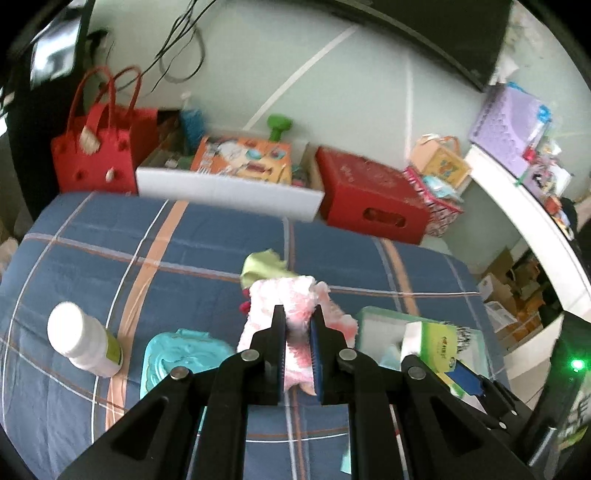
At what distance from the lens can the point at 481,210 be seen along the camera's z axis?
90.4cm

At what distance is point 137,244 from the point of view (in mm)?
296

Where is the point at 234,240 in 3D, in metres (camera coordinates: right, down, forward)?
(-0.097, -0.022, 0.360)

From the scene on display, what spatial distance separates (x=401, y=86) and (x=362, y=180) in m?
0.367

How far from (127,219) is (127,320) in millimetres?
195

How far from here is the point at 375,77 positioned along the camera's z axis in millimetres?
496

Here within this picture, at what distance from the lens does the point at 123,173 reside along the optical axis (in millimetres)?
367

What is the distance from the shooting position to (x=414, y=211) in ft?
1.871

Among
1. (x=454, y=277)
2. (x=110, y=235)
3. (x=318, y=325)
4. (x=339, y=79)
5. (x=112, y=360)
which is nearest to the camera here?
(x=318, y=325)

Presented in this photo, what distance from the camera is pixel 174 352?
0.152 m

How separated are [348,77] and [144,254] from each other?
0.681 metres

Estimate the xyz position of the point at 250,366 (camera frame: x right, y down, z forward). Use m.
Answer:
(-0.015, 0.037, 0.069)

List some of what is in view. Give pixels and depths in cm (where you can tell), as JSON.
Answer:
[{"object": "white bottle", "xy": [83, 340]}, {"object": "red felt bag", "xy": [100, 159]}, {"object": "pink-and-white fluffy cloth", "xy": [292, 295], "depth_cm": 10.7}, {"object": "orange game carton", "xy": [244, 159], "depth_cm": 49.0}, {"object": "white box", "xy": [229, 188], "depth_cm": 42.3}, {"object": "teal embossed lid", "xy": [177, 355], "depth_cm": 15.1}]

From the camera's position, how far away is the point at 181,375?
61mm

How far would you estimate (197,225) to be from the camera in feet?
1.178

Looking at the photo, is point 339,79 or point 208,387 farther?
point 339,79

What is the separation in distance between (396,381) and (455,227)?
1250 millimetres

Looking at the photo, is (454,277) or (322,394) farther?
(454,277)
